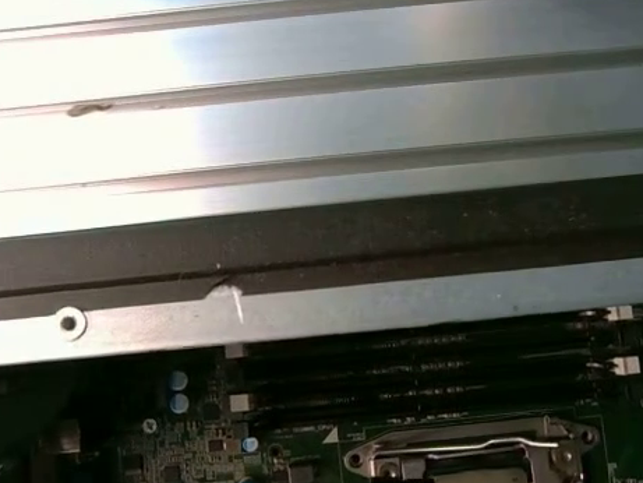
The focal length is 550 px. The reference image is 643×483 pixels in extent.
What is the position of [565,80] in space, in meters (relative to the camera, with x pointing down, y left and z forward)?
(-0.076, -0.115, 0.254)

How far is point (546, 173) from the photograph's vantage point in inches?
9.79

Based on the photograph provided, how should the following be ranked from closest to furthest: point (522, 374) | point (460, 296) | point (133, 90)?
point (460, 296) < point (522, 374) < point (133, 90)

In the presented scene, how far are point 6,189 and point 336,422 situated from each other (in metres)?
0.193

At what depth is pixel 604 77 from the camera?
0.828 feet

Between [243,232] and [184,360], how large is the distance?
16.4cm

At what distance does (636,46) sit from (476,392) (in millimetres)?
180

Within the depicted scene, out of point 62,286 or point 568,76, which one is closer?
point 62,286

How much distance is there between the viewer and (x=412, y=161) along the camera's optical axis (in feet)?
0.844

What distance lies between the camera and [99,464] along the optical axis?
8.86 inches

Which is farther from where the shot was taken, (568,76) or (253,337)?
(568,76)

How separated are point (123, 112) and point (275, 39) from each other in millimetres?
81

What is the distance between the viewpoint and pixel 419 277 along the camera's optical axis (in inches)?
3.07

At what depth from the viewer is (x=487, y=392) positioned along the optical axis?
0.215 m

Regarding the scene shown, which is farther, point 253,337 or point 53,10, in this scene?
point 53,10

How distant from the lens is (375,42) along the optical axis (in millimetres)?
266

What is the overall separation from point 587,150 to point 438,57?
82mm

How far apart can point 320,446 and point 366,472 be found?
21 mm

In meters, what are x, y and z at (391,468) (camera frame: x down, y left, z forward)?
(0.089, -0.027, 0.210)

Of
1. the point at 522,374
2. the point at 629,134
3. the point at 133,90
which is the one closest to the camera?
the point at 522,374

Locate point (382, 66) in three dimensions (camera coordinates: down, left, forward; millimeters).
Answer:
(-83, -29, 264)

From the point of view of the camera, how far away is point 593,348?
0.689ft

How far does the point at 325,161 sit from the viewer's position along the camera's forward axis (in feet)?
0.859
